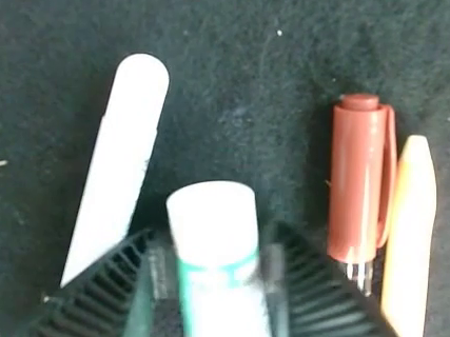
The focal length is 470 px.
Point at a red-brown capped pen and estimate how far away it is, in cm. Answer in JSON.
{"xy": [358, 179], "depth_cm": 11.8}
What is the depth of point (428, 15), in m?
0.116
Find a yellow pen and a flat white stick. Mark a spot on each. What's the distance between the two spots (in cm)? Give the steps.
Yellow pen: pixel (409, 236), depth ≈ 12.5 cm
Flat white stick: pixel (117, 162), depth ≈ 11.6 cm
Difference in the image plane ≈ 7.7 cm
Depth difference = 12.5 − 11.6 = 0.9 cm
Distance = √(difference in the image plane² + depth difference²) = √(7.7² + 0.9²) = 7.8 cm
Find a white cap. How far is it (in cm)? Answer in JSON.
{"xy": [214, 225], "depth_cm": 11.0}
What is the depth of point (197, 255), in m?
0.112
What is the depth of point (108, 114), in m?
0.114
